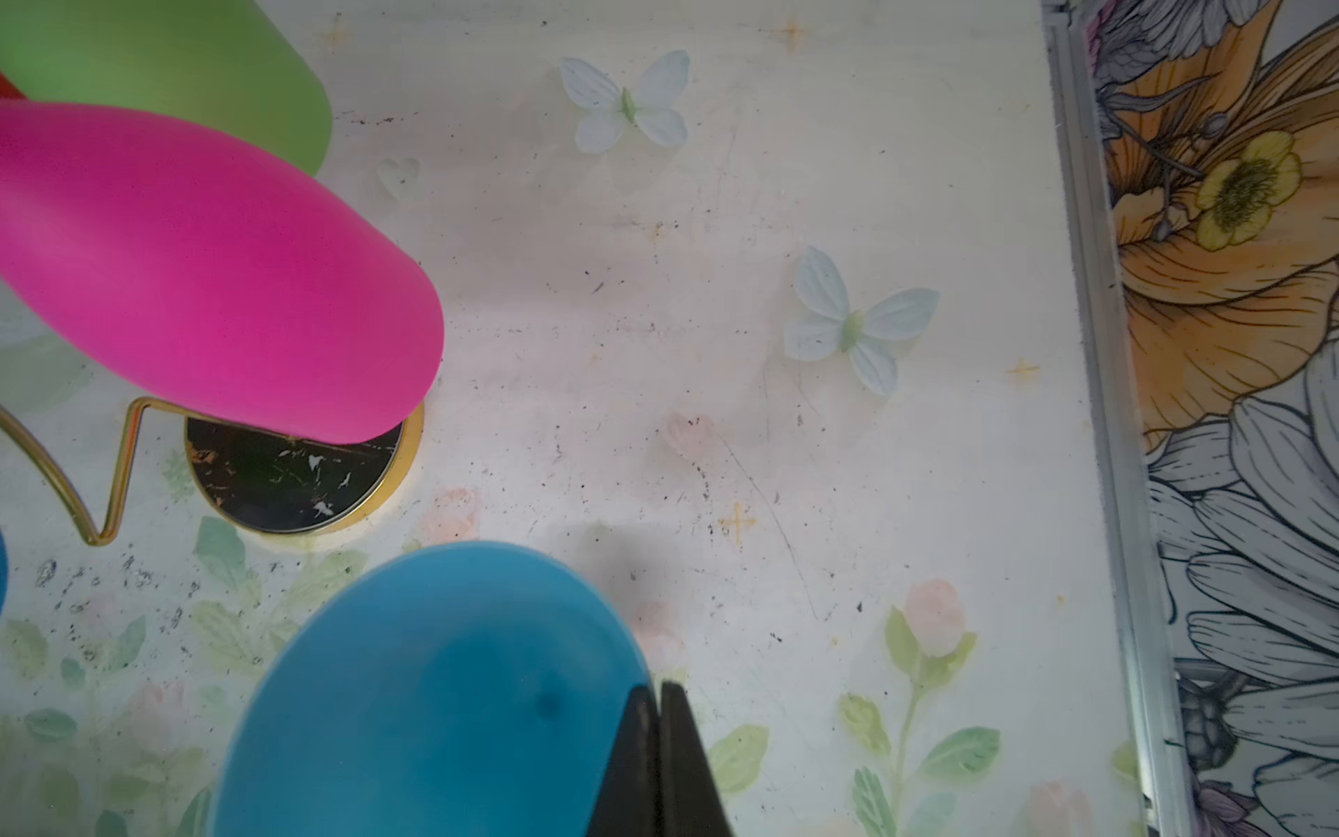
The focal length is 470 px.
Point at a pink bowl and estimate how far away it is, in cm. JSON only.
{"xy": [178, 251], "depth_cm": 10.9}
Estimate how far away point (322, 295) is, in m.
0.133
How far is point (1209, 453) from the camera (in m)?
0.328
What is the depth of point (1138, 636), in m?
0.345
